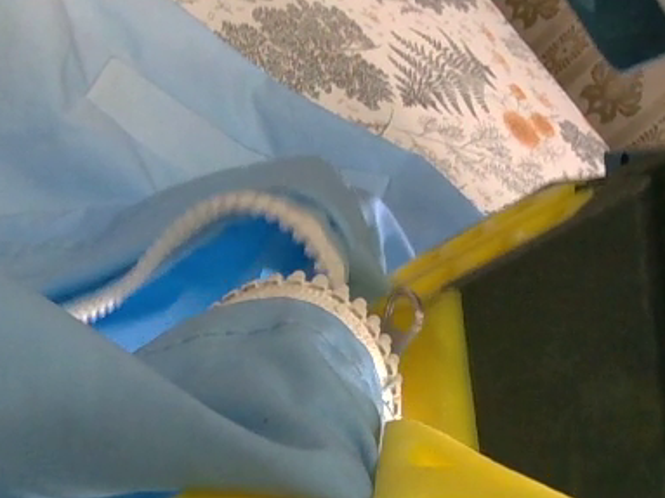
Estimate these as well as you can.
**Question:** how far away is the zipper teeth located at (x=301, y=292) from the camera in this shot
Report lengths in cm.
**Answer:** Looks like 9.7 centimetres.

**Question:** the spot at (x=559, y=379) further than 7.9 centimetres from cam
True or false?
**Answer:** True.

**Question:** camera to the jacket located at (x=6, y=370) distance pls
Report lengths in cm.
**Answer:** The jacket located at (x=6, y=370) sits about 8.8 centimetres away.

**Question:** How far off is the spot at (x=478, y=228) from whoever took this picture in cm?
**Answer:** Looks like 15.1 centimetres.

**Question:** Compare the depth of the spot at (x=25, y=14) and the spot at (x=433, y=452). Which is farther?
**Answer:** It's the spot at (x=25, y=14).

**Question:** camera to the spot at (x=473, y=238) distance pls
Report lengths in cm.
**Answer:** Looks like 14.4 centimetres.

